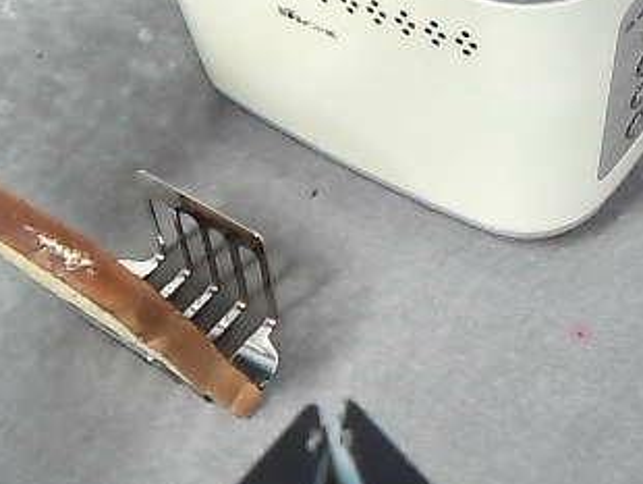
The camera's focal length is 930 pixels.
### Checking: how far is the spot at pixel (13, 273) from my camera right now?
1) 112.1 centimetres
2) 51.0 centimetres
2

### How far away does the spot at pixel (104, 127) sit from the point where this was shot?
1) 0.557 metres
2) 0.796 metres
1

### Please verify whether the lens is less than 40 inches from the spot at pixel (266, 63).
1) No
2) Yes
2

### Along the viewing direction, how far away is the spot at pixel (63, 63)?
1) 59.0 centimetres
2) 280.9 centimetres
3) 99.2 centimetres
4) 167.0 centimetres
1

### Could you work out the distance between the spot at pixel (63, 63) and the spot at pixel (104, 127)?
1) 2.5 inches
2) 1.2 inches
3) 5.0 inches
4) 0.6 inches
1

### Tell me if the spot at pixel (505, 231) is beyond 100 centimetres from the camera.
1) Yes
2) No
2

